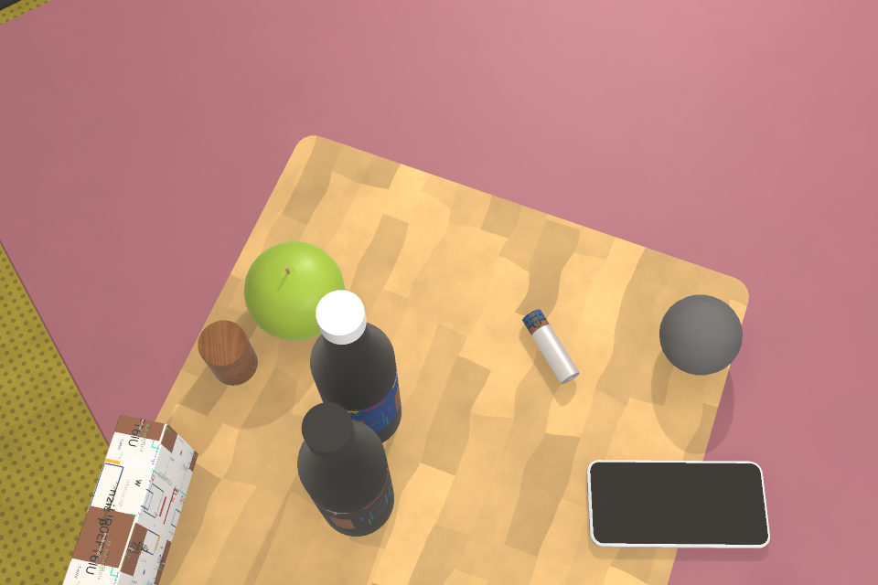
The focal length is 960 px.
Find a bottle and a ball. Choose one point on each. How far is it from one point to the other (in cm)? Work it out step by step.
Bottle: pixel (356, 364), depth ≈ 63.8 cm
Ball: pixel (701, 335), depth ≈ 76.5 cm
Gap in the image plane ≈ 26.3 cm
Depth gap = 76.5 - 63.8 = 12.7 cm
Distance = √(gap in the image plane² + depth gap²) = √(26.3² + 12.7²) = 29.2 cm
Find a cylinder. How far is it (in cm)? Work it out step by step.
Location: (228, 352)
Edges: (207, 366), (248, 339)
Span in the image = √((248 - 207)² + (366 - 339)²) = 49 px
Real span ≈ 3.8 cm
Distance = focal length × real span / span in the image = 960 × 3.8 / 49 = 74.4 cm
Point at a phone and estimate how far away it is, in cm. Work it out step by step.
Location: (677, 504)
Edges: (588, 503), (765, 505)
Span in the image = √((765 - 588)² + (505 - 503)²) = 177 px
Real span ≈ 14.2 cm
Distance = focal length × real span / span in the image = 960 × 14.2 / 177 = 77.0 cm
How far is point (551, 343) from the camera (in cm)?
81.0
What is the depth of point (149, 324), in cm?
83.6
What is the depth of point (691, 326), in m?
0.768
